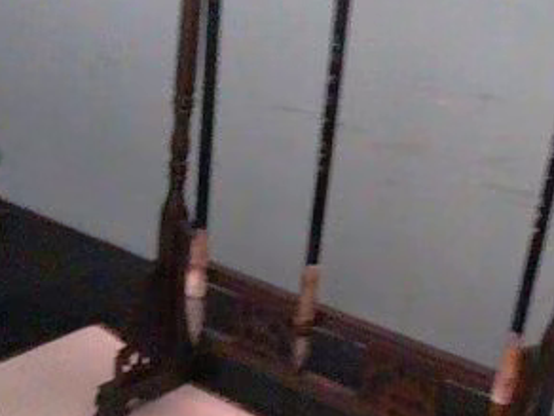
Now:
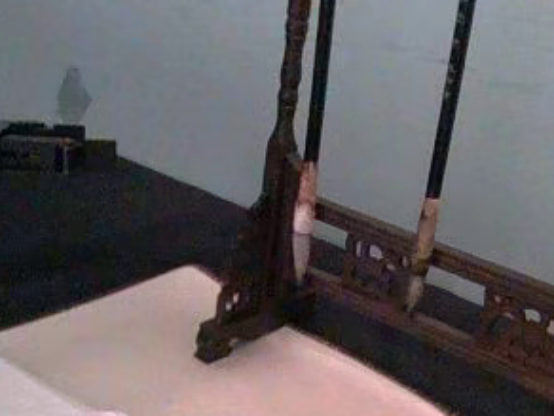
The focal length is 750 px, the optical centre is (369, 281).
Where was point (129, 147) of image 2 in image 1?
[40, 203]
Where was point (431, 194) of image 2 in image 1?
[311, 261]
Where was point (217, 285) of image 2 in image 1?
[116, 347]
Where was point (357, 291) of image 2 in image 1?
[250, 350]
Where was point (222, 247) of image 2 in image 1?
[124, 306]
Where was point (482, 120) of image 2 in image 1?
[374, 181]
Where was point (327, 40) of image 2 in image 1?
[210, 116]
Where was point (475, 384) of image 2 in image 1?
out of view
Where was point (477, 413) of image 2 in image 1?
out of view
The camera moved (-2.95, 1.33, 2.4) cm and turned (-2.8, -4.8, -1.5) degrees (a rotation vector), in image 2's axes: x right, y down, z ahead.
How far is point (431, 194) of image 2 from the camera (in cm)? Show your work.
Same point in image 1: (311, 261)
Lens distortion: small
With the camera's turn undone = (311, 261) rotated by (2.8, 4.8, 1.5) degrees = (375, 224)
Parallax in x = 375 - 431 = -56 px
Pixels from centre = 375 - 369 = 6 px
Depth = (focal length * move right - pixels from centre * move ahead) / parallax = (750 * (-2.95) - 6 * 2.4) / (-56) = (-2212.5 - 14.4) / (-56) = -2226.9 / (-56) = 39.8 cm
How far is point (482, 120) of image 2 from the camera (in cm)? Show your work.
Same point in image 1: (374, 181)
Lens distortion: small
With the camera's turn undone = (374, 181) rotated by (2.8, 4.8, 1.5) degrees = (440, 144)
Parallax in x = 440 - 482 = -42 px
Pixels from centre = 440 - 369 = 71 px
Depth = (focal length * move right - pixels from centre * move ahead) / parallax = (750 * (-2.95) - 71 * 2.4) / (-42) = (-2212.5 - 170.4) / (-42) = -2382.9 / (-42) = 56.7 cm
